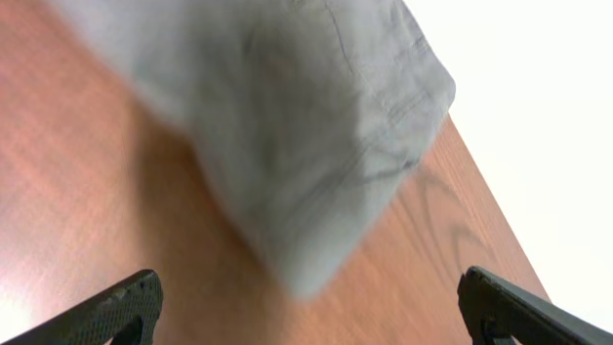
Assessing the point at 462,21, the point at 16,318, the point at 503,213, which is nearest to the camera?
the point at 16,318

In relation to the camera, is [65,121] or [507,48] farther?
[507,48]

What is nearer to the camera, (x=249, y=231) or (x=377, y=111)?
(x=249, y=231)

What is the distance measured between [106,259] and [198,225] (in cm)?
5.4

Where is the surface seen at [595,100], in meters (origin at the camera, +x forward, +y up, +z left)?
(0.276, 0.064, -0.258)

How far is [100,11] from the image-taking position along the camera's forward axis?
18.9cm

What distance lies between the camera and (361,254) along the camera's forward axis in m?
0.290

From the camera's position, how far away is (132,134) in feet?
0.638

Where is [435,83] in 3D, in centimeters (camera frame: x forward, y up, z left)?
(31.0, 8.8, -12.8)

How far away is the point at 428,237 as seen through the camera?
34.5 cm

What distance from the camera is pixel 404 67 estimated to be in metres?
0.297

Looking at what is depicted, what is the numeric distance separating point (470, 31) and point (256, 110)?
0.226 m

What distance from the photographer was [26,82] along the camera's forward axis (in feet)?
0.554

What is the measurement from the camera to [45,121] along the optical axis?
0.564 feet

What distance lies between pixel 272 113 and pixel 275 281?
127mm

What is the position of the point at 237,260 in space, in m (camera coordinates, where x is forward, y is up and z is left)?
(0.225, -0.062, 0.049)

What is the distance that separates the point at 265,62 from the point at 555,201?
14.56 inches

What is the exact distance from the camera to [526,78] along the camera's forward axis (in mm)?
299

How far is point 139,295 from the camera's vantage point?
8.4cm

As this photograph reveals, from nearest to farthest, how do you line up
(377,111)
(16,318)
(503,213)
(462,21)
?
(16,318)
(377,111)
(462,21)
(503,213)

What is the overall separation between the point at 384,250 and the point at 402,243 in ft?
0.090

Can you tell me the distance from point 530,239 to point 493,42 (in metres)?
0.289

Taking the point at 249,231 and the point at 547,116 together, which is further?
the point at 547,116
